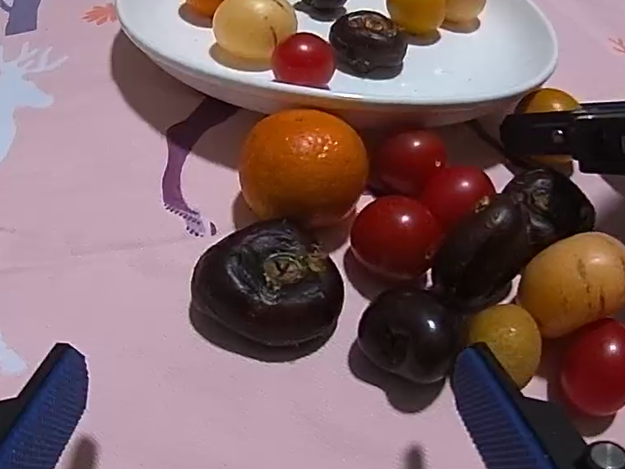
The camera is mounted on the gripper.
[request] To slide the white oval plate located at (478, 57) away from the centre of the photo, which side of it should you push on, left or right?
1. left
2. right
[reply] 1.
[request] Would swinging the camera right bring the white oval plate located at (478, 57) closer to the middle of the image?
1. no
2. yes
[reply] 2.
